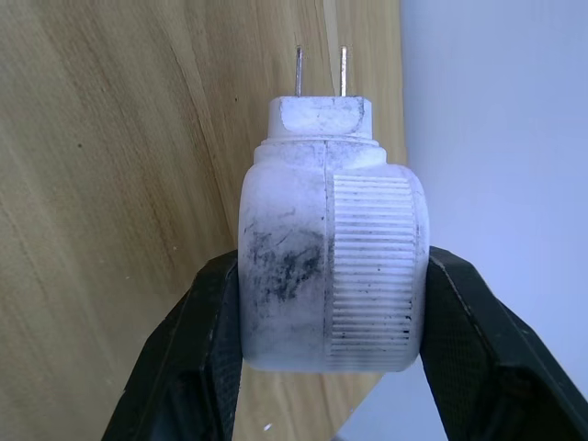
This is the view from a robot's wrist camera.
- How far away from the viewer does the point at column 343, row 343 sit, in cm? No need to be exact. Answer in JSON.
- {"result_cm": 8}
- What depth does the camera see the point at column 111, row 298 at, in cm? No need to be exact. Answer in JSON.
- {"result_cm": 10}
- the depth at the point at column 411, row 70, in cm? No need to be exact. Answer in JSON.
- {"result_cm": 19}
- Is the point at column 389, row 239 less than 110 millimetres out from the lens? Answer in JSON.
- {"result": true}
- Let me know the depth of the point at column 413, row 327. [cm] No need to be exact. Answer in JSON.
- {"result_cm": 8}
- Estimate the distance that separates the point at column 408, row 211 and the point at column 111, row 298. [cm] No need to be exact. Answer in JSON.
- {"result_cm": 8}
